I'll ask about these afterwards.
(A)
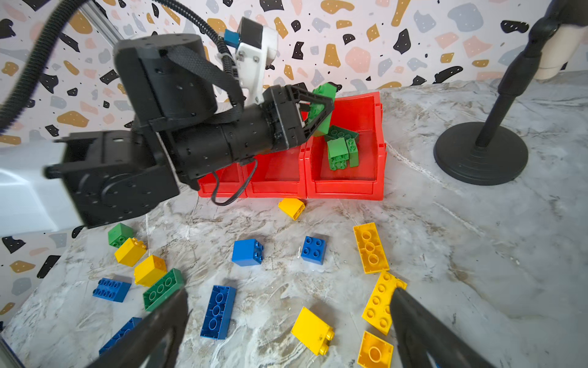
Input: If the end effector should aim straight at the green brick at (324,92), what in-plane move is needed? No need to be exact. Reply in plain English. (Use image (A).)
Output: Pointing the fingers straight at the green brick at (324,92) calls for a shift of 0.05 metres to the right and 0.06 metres up.
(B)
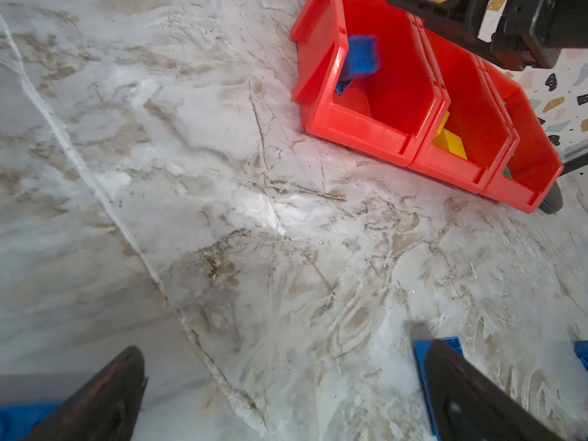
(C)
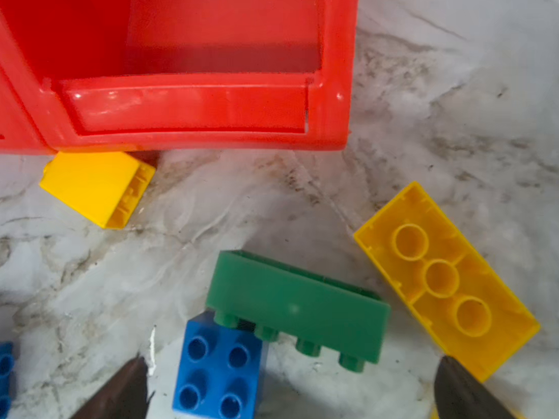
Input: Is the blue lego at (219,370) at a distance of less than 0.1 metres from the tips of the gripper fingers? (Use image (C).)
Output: Yes
